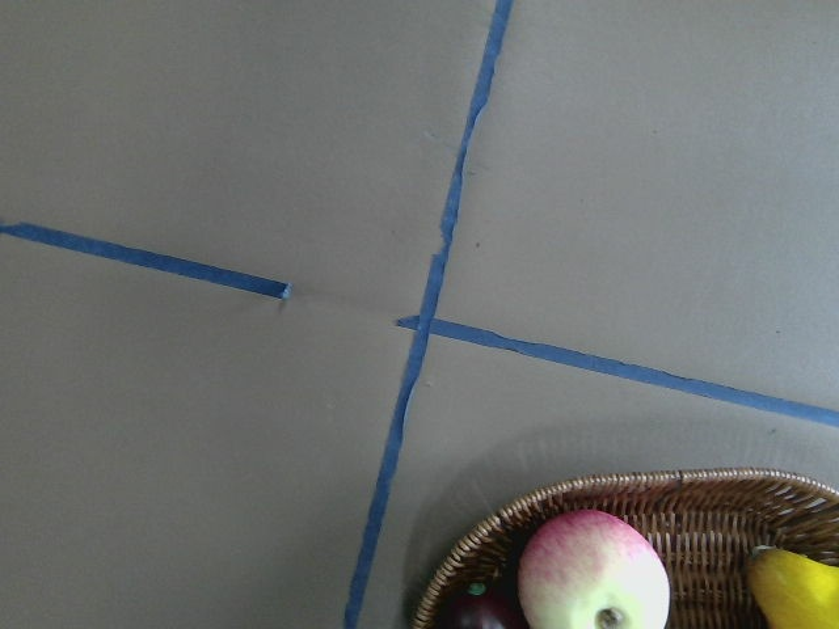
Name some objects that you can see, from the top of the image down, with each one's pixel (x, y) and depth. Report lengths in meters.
- blue tape strip: [480, 96]; 0.387 m
- blue tape strip: [25, 231]; 0.372 m
- wicker basket: [703, 526]; 0.381 m
- pink apple: [587, 569]; 0.324 m
- yellow banana: [792, 590]; 0.345 m

